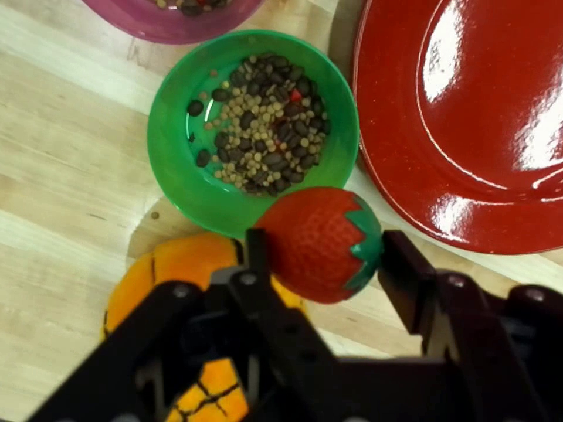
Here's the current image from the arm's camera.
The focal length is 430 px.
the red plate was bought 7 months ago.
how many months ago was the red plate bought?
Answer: the red plate was bought 7 months ago.
Between point (440, 71) and the strawberry at (316, 248), which is at greater depth?
Answer: Point (440, 71)
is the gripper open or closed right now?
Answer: it's closed around a toy strawberry.
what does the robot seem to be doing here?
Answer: moving a toy strawberry
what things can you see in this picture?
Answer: there's a toy strawberry, a green bowl of dried beans and lentils, part of a pink bowl, a red plate and an orange object with black lines on a wooden table.
